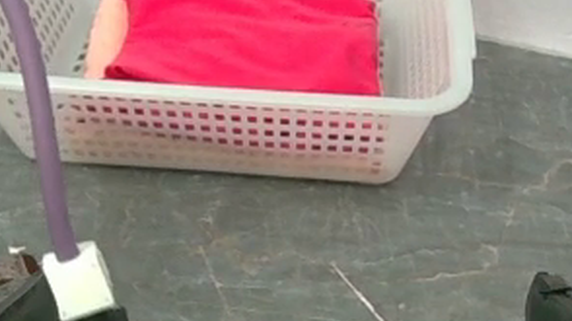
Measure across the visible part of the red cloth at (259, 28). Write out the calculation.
Actual size ~ 19.2 cm
Opposite edges: (128, 20), (377, 37)
Size in the image = sqrt((377 - 128)**2 + (37 - 20)**2) = 250 px
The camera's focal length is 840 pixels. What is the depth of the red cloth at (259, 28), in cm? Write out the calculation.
Distance = focal length * actual size / size in the image = 840 * 19.2 / 250 = 64.5 cm
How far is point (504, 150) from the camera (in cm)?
63.5
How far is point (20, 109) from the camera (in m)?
0.547
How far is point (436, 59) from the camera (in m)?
0.592
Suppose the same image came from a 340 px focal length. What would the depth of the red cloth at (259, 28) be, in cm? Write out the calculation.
Distance = focal length * actual size / size in the image = 340 * 19.2 / 250 = 26.1 cm
